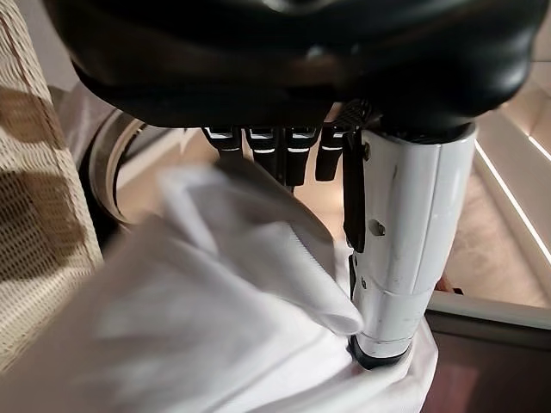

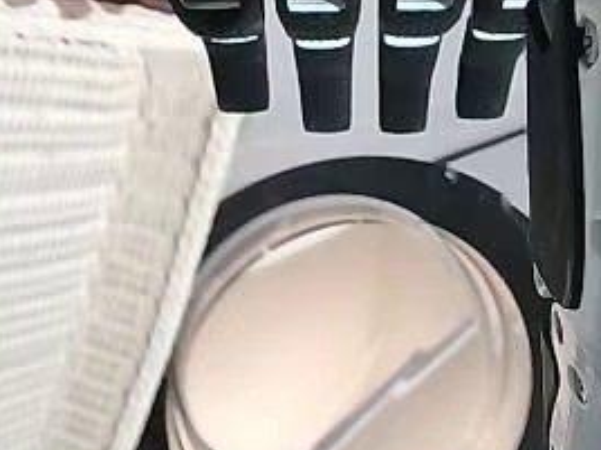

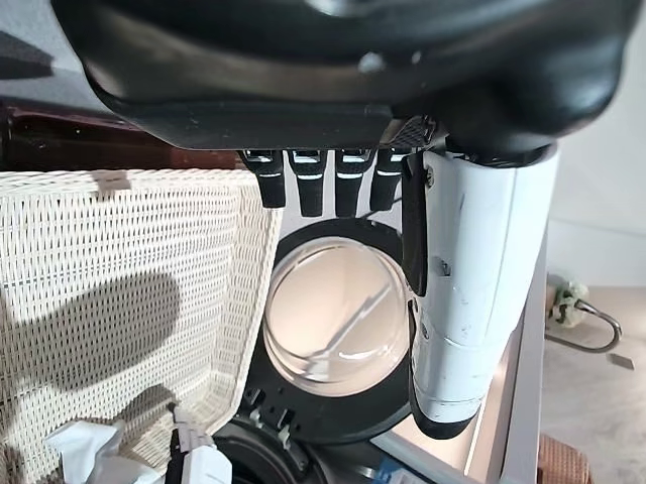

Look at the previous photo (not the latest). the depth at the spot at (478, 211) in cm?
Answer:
50.2 centimetres
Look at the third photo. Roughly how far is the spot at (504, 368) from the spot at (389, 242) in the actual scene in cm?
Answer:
26.4 centimetres
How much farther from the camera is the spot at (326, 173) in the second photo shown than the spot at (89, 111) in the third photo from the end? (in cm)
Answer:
13.3 centimetres
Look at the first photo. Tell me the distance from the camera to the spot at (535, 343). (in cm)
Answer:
27.9 centimetres
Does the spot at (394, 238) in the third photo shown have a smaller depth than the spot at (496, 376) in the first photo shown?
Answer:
no
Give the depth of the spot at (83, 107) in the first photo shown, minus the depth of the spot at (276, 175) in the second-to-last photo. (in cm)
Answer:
-14.2 centimetres
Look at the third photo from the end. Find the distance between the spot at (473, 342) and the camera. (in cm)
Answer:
28.7 centimetres
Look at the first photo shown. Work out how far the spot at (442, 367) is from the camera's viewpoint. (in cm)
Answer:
27.3 centimetres
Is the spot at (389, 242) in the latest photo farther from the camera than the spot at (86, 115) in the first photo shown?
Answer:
yes
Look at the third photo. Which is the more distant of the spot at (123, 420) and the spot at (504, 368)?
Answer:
the spot at (504, 368)
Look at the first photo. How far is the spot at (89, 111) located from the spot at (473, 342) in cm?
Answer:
54.1 centimetres
